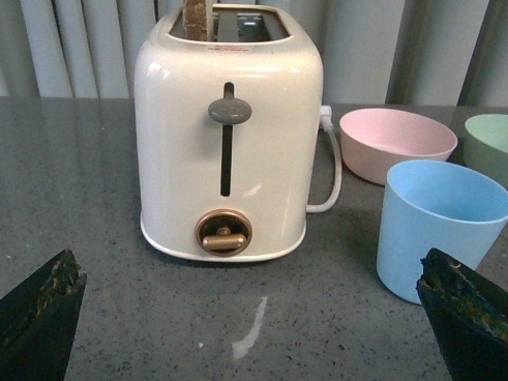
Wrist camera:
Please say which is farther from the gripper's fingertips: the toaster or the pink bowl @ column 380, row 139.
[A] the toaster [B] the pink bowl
B
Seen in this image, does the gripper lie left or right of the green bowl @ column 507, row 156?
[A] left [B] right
A
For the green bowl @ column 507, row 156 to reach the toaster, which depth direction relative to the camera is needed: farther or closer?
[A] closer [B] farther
A
